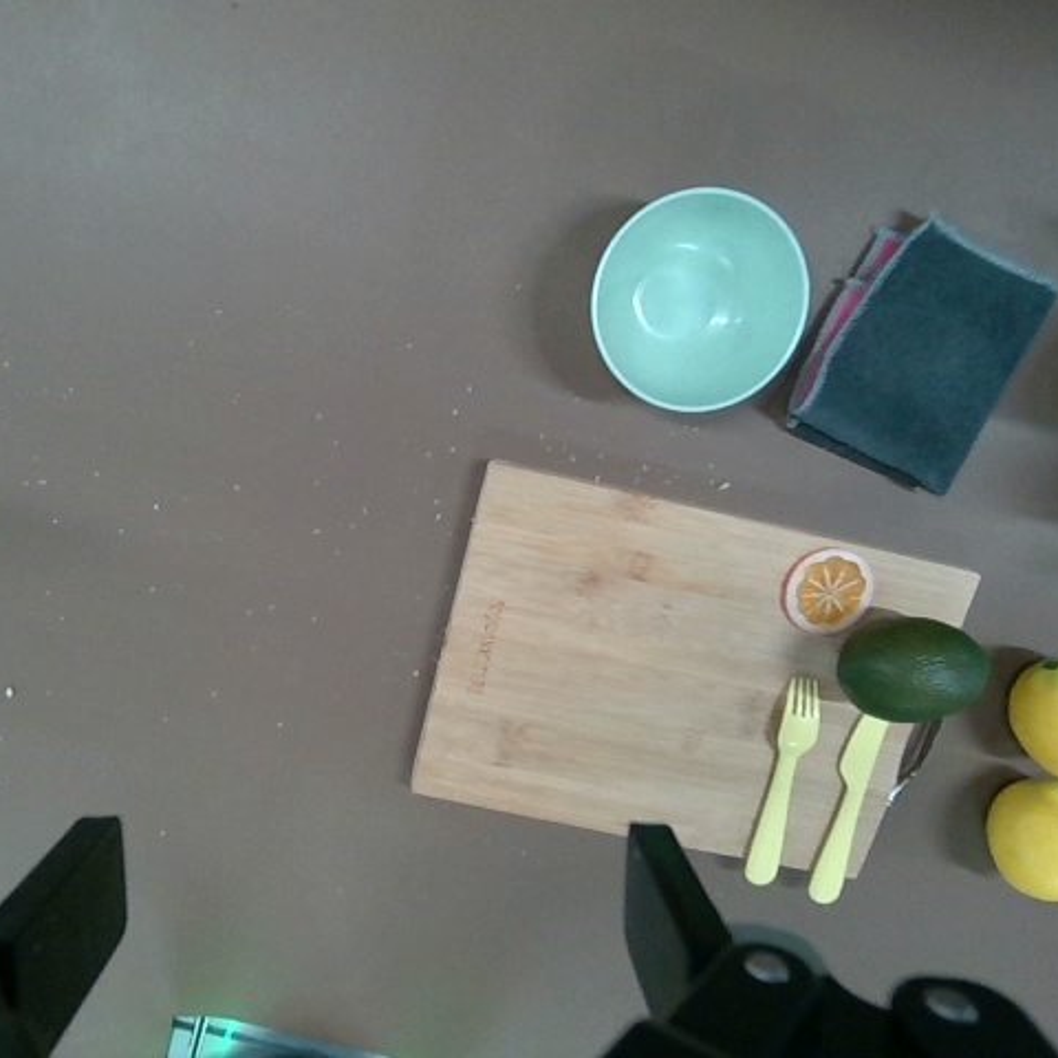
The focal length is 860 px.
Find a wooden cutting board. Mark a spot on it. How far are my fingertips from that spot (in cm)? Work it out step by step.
Where the fingertips would meet: pixel (383, 843), depth ≈ 16.4 cm
Wooden cutting board: pixel (622, 651), depth ≈ 56.3 cm
Ahead = object depth - fingertip depth = 56.3 - 16.4 = 39.9 cm
Right of the fingertips ≈ 13.1 cm
Down from the fingertips ≈ 1.8 cm
Total distance = √(ahead² + right² + down²) = √(39.9² + 13.1² + 1.8²) = 42.0 cm
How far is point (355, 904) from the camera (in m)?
0.631
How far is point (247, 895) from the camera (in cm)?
63.0
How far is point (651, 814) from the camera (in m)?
0.595
